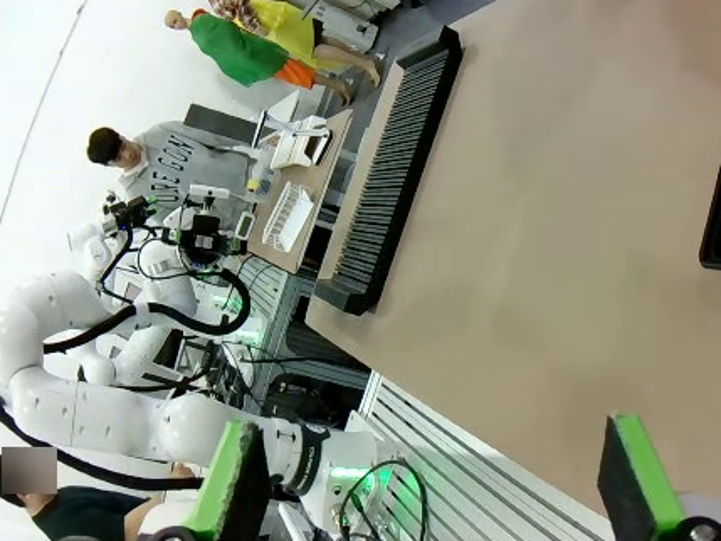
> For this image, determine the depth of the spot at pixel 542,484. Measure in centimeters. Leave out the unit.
70.0
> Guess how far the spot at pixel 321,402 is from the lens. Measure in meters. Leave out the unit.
2.518
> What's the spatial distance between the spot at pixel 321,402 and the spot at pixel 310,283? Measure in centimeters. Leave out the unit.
64.6
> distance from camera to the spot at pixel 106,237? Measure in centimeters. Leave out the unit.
195.0
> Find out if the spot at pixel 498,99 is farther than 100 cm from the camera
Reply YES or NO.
NO
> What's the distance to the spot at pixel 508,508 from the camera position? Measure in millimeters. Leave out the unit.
730
